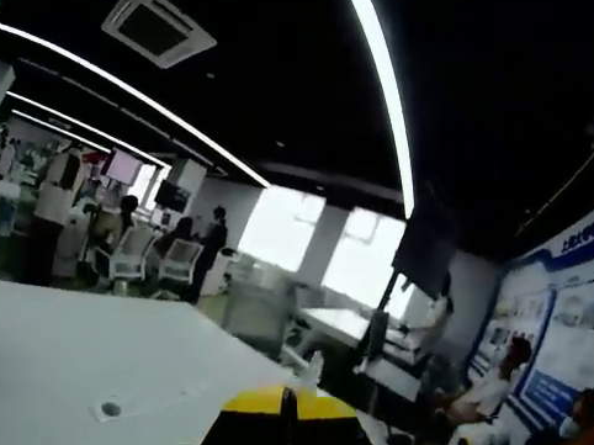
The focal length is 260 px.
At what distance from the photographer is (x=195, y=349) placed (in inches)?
29.44

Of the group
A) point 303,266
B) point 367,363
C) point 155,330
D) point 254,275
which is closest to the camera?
point 155,330

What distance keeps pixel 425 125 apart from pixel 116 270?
334.3 centimetres

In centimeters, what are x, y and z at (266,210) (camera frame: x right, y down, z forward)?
(-67.5, -28.2, 587.8)

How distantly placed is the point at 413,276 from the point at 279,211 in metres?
4.928

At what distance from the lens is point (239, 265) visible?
470.5cm

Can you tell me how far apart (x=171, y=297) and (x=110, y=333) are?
272.5 centimetres

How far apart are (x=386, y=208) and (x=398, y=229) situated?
1.619 feet

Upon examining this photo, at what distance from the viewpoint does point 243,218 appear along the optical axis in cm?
581.5

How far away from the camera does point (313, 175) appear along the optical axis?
182.82 inches

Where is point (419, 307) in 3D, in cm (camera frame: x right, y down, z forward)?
(210.3, 137.3, 392.7)

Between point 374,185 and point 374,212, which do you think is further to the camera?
point 374,212

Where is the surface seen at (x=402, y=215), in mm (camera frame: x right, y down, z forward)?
(2068, -195, 4877)

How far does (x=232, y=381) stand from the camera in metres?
0.650

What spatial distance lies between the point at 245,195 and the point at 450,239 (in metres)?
5.271

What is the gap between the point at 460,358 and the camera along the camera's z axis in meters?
3.282

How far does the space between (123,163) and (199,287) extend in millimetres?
2013

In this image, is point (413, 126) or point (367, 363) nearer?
point (367, 363)

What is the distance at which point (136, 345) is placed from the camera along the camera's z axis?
23.23 inches

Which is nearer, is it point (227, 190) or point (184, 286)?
point (184, 286)

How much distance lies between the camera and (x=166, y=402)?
42.6 cm

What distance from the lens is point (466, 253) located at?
4.015m

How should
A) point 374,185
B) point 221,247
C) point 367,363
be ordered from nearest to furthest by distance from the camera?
point 367,363
point 221,247
point 374,185
